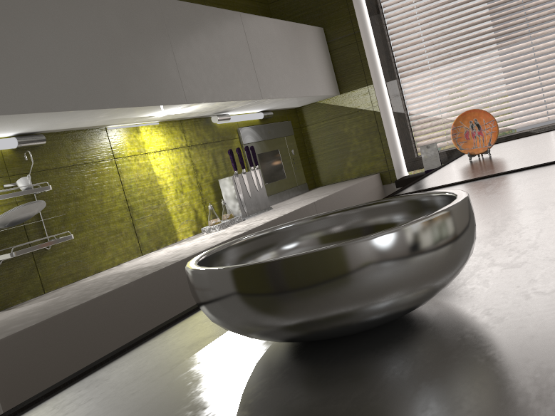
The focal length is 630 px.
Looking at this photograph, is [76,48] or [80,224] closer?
[76,48]

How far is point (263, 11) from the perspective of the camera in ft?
13.3

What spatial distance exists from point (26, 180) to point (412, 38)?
269 centimetres

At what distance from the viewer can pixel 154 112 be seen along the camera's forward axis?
255 centimetres

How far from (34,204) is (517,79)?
9.48 ft

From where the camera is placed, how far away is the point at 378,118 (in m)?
3.96

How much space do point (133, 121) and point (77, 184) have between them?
400mm

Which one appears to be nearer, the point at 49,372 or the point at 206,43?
the point at 49,372

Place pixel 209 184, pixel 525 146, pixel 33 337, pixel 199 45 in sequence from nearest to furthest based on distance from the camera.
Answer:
pixel 33 337, pixel 525 146, pixel 199 45, pixel 209 184

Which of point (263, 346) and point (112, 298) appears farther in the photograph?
point (112, 298)

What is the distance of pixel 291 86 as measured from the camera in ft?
11.2

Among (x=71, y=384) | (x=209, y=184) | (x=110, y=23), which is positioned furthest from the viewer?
(x=209, y=184)

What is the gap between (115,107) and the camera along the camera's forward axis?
85.2 inches

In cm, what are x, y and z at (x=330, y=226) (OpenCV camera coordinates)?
(7, 2, 83)

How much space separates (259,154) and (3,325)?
2139mm

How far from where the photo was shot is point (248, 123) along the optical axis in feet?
11.9

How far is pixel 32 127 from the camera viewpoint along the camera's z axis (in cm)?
212

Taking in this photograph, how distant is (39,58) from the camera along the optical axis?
6.29 ft

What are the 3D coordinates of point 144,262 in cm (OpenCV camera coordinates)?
(-49, 20, 234)

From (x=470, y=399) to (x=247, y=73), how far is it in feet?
8.95

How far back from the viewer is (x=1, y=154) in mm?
2135

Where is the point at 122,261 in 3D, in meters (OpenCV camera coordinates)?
(-0.61, 0.21, 2.52)

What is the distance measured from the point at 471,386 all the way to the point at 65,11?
1.96 metres
